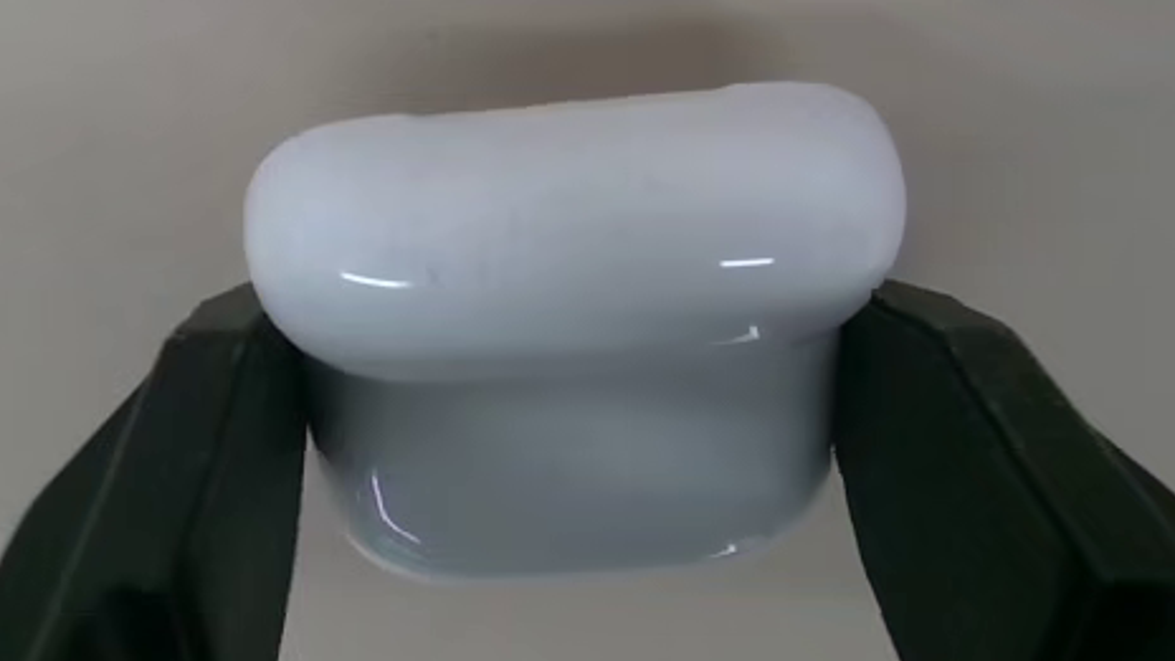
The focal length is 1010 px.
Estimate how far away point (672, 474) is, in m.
0.088
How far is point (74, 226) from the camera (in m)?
0.097
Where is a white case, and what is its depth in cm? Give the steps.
Pixel: (573, 312)
Edge pixels: (315, 359), (855, 312)
Size in the image = √((855 - 315)² + (359 - 312)²) = 542 px
Actual size ≈ 4.4 cm
Depth = focal length × actual size / size in the image = 1010 × 4.4 / 542 = 8.2 cm
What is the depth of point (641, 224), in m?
0.075
